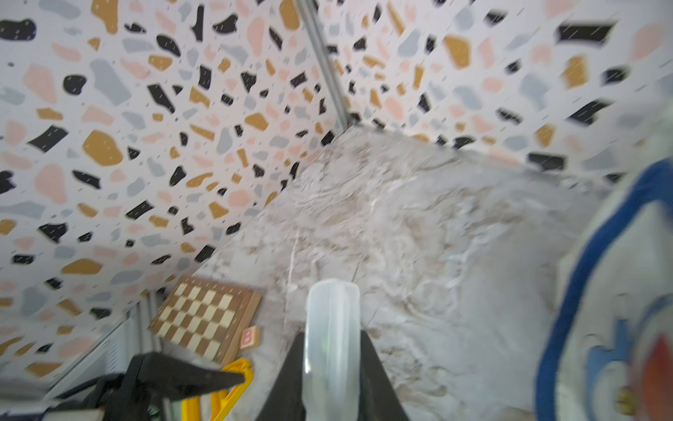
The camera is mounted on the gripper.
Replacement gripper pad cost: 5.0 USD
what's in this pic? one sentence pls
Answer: A wrist or gripper camera view of a marble-look surface with terrazzo-patterned walls, a small checkered board, a yellow-handled item at the lower left and a blue-trimmed white object on the right.
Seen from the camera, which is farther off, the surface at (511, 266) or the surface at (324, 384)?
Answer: the surface at (511, 266)
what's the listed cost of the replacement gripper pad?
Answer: 5.0 USD
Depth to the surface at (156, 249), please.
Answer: 23.5 inches
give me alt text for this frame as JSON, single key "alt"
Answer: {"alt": "Gripper camera view of a marble-look surface enclosed by speckled terrazzo-pattern panels, with a few objects near the edges"}
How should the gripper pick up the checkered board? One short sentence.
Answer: Grip it gently by opposite edges and keep it level while lifting.
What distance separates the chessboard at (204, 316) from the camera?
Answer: 18.4 inches
